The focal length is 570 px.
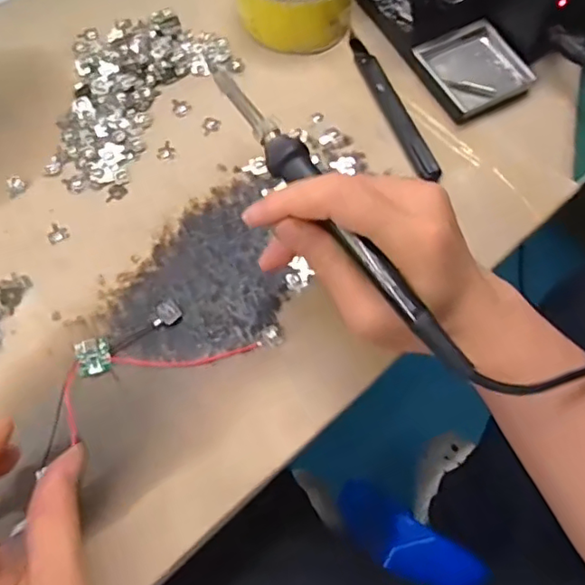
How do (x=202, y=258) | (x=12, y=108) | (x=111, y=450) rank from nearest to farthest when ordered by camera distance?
(x=111, y=450) → (x=202, y=258) → (x=12, y=108)

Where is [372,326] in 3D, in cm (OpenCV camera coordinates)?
(4.0, 1.6, 27.7)

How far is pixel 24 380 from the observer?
0.339 m

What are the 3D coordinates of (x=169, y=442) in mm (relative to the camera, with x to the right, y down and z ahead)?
(-69, 84, 333)

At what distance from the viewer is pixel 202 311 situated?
35.5 centimetres

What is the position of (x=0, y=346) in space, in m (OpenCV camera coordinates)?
(-0.172, 0.031, 0.347)

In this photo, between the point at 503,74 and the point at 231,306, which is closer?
the point at 231,306

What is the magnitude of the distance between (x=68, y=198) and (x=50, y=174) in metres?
0.024

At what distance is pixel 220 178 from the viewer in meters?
0.389

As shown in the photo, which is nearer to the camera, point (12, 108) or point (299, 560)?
point (12, 108)

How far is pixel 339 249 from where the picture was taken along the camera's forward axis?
27.2cm

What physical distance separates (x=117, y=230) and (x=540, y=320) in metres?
0.270

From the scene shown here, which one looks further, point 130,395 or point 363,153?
point 363,153

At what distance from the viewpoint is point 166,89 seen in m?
0.413

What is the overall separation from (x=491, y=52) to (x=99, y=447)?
15.19 inches

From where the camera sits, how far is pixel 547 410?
0.311m

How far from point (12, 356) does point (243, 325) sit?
0.446 ft

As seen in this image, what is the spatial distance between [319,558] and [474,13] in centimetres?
49.4

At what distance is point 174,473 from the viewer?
326 mm

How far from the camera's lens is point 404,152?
0.391m

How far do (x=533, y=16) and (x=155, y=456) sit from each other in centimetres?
38.5

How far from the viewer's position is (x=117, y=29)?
0.436 m

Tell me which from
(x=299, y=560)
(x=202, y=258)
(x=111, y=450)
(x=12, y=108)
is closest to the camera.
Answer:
(x=111, y=450)
